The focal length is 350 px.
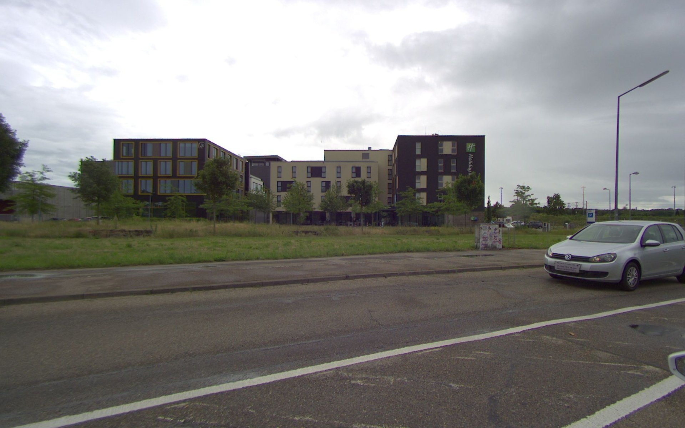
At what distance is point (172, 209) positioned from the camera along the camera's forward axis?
2354 inches

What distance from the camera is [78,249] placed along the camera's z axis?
11634mm

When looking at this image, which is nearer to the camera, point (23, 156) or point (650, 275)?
point (650, 275)

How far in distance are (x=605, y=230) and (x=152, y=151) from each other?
7320 centimetres

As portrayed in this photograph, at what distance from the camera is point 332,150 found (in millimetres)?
77939

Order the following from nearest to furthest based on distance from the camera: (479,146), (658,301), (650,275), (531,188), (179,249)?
1. (658,301)
2. (650,275)
3. (179,249)
4. (531,188)
5. (479,146)

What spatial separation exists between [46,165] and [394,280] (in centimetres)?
5790

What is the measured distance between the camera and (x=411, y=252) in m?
12.3

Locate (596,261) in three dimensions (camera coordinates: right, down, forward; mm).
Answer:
(5424, 922, 7572)

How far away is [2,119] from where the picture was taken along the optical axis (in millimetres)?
19953

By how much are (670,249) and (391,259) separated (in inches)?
262

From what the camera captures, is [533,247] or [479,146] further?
[479,146]

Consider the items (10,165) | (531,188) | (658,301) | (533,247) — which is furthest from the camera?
(531,188)

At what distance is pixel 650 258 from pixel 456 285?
479cm

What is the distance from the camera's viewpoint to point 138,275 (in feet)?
23.4

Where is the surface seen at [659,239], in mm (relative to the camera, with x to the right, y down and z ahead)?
(7233, 500, 8084)

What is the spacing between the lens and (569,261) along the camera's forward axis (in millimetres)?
8659

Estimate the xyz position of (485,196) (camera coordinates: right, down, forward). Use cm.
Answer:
(2786, -380, 6962)

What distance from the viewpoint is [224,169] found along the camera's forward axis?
24.6 metres

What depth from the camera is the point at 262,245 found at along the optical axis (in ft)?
45.8

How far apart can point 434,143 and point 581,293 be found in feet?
198

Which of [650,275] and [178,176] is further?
[178,176]

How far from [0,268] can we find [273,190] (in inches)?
2334
